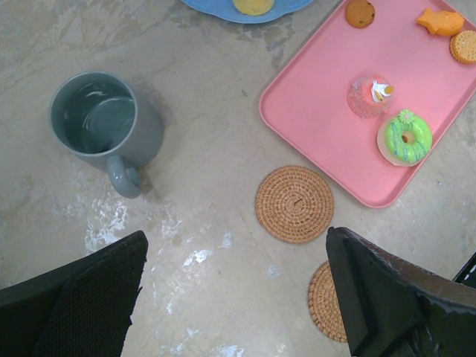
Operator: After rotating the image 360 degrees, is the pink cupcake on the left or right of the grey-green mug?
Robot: right
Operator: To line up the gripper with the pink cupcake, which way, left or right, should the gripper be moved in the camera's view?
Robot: right
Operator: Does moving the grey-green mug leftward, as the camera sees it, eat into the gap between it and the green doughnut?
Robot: no
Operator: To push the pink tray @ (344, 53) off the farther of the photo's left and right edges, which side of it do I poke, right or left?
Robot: right
